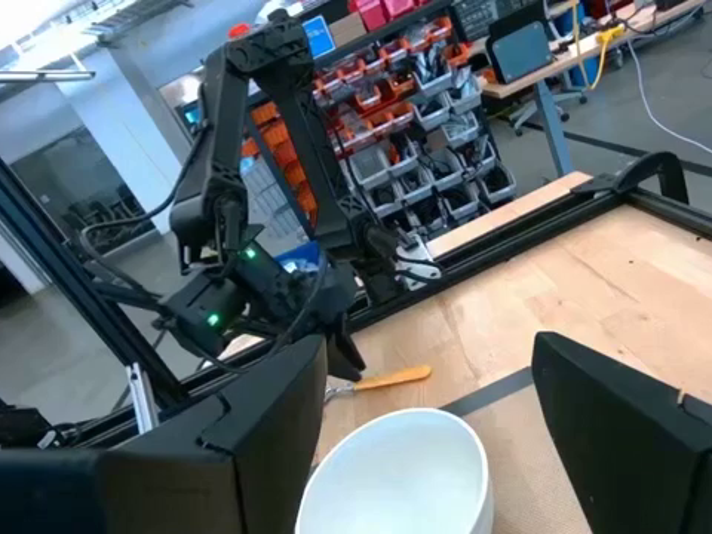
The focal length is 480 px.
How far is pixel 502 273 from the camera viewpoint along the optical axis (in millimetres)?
655

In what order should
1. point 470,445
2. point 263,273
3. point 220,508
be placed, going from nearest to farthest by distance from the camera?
point 220,508
point 470,445
point 263,273

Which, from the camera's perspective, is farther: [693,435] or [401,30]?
[401,30]

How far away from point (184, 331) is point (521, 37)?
84.07 inches

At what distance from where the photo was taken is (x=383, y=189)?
2323 mm

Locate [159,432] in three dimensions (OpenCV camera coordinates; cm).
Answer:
(-2.5, 2.2, 6.4)

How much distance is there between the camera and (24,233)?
2.022 feet

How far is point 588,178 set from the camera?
75.6 cm

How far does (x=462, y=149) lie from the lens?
2.262m

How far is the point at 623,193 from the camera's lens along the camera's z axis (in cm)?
65.4

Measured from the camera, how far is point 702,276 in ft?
1.549

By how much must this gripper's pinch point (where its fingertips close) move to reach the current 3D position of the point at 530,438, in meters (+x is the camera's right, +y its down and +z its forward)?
(0.135, 0.130, 0.300)

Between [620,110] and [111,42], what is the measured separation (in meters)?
4.608

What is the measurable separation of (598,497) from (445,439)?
320 mm

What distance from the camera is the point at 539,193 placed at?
0.798 meters

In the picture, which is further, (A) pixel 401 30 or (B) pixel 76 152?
(B) pixel 76 152

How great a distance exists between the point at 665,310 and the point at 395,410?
29.4 centimetres

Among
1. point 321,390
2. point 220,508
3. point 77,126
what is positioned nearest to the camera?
point 220,508

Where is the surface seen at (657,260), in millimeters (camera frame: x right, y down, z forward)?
(342, -8, 525)

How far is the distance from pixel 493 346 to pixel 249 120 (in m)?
2.279

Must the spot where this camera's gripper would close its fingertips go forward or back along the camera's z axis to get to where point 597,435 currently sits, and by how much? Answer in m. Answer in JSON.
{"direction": "back", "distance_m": 0.031}

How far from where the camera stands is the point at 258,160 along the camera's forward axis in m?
2.707

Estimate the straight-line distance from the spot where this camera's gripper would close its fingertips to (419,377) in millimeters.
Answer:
458

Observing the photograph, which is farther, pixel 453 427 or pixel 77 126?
pixel 77 126

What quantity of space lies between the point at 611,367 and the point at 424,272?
63.4 centimetres

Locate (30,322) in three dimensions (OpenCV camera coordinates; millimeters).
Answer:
(-3665, 628, 5584)

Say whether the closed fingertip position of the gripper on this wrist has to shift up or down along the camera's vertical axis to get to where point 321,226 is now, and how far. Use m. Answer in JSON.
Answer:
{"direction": "up", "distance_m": 0.074}
